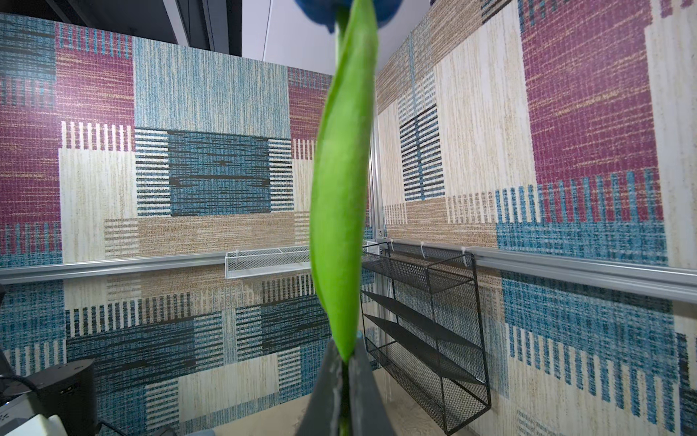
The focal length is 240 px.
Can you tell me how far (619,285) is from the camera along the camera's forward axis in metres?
0.30

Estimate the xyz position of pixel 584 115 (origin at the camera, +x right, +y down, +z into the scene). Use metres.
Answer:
(0.346, -0.135, 0.354)

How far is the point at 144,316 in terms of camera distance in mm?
620

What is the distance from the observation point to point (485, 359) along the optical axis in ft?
1.62

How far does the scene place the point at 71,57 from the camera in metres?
0.57

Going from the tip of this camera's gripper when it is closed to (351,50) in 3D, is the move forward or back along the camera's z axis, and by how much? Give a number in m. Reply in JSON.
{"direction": "back", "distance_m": 0.028}

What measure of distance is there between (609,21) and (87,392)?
28.55 inches

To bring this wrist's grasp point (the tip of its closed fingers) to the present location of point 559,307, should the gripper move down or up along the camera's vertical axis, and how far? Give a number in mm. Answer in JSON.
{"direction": "down", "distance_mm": 94}

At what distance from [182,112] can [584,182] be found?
34.38 inches

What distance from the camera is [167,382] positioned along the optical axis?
0.63 m

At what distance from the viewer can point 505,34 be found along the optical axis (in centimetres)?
43.9

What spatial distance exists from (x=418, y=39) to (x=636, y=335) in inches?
27.10

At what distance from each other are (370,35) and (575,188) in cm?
46.0

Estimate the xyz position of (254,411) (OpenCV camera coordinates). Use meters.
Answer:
(-0.263, 0.533, 0.712)

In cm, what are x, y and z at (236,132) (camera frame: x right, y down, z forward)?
(-31.4, -22.4, 71.4)

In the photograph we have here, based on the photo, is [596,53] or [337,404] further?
[596,53]

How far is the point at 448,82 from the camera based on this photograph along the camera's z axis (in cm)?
56.4

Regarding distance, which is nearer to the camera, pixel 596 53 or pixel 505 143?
pixel 596 53

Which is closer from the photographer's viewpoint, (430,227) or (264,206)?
(430,227)

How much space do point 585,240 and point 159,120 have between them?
92.6cm

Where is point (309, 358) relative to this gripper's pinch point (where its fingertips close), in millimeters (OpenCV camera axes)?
(-111, 377, 688)

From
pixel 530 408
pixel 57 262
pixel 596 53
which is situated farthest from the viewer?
pixel 57 262

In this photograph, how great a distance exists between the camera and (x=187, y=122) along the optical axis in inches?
26.19

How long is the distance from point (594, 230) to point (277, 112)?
2.530 feet

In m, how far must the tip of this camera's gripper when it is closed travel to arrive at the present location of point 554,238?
0.47

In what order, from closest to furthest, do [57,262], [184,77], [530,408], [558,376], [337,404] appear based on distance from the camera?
[337,404], [558,376], [530,408], [57,262], [184,77]

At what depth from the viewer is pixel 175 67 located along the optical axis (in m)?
0.66
